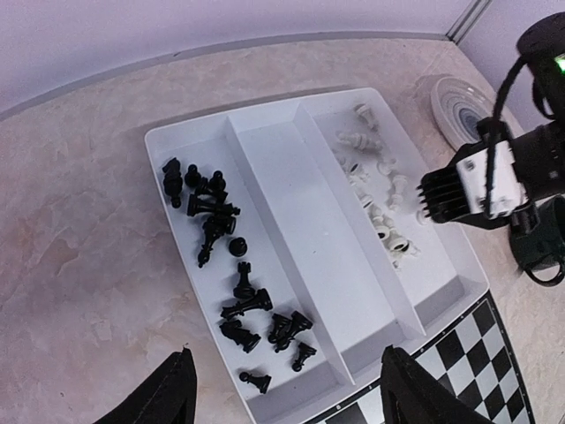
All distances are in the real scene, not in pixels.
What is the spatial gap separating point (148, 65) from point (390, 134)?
1.025ft

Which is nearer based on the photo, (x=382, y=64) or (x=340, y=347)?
(x=340, y=347)

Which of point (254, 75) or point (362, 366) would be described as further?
point (254, 75)

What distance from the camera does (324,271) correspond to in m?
0.276

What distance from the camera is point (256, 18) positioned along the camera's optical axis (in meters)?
0.384

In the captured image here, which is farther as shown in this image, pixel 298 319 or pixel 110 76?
pixel 110 76

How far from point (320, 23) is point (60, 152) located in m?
0.420

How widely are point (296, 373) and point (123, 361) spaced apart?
0.464 ft

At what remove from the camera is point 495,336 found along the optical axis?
274 millimetres

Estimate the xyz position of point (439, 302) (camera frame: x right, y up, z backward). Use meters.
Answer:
(0.163, -0.094, -0.290)

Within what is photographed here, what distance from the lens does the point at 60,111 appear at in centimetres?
27.6

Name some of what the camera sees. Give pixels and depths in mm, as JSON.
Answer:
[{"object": "little black pawn", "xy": [256, 382], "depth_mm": 220}, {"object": "white tray", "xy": [291, 185], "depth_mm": 303}]

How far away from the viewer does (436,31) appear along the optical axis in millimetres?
582

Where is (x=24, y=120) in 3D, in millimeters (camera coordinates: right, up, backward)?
(-298, 106, -261)

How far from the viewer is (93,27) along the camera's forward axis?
0.269 meters

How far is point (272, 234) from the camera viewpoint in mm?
268

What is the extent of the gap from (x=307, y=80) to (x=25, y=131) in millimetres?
348

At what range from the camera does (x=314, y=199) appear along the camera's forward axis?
30.3 cm
